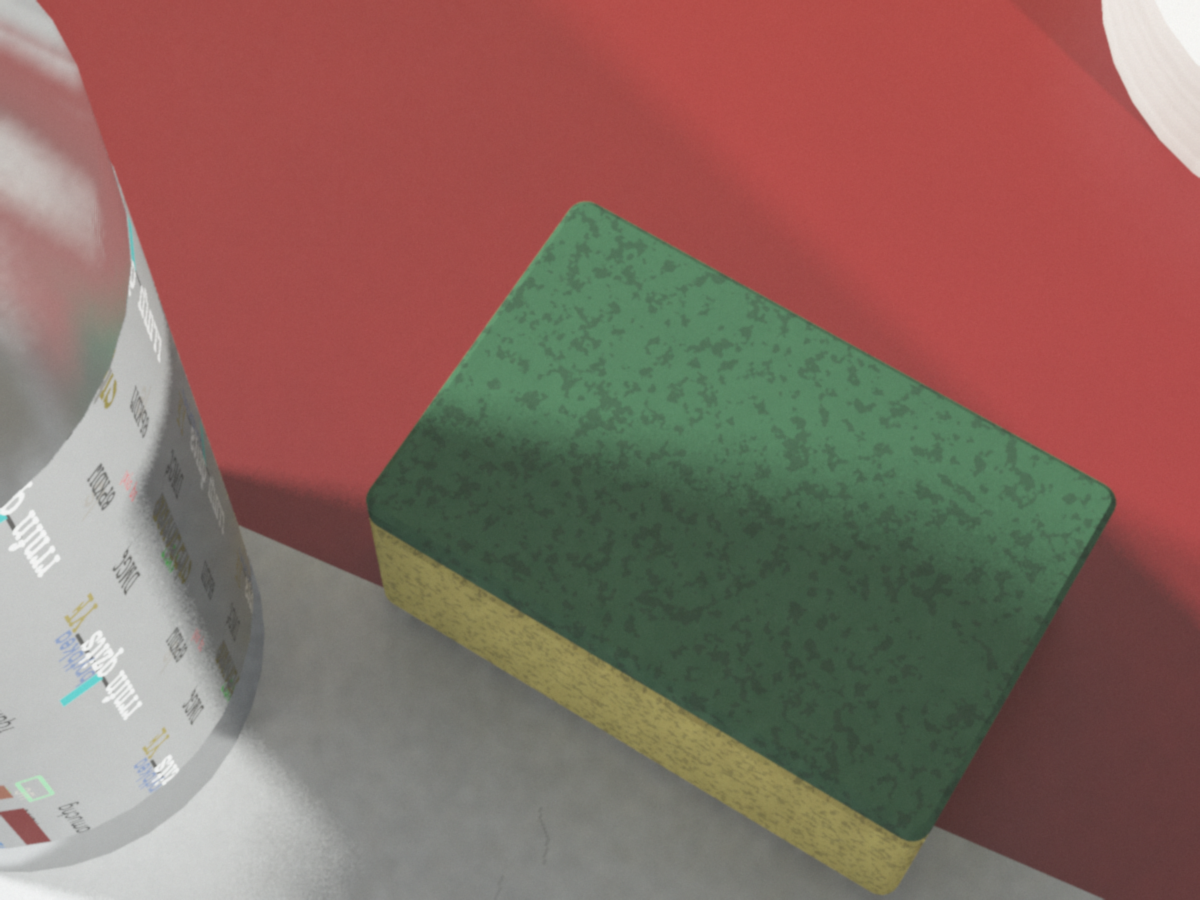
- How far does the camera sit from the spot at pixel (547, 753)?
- 35.0 cm
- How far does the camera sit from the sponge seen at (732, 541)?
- 32.2 cm
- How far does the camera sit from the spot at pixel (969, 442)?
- 32.9 cm
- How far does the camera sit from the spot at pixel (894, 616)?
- 31.8 cm
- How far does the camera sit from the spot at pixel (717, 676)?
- 31.4 cm
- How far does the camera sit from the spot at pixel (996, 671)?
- 31.5 cm
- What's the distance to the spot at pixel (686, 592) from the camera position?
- 31.9 cm
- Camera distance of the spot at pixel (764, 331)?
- 33.5 cm
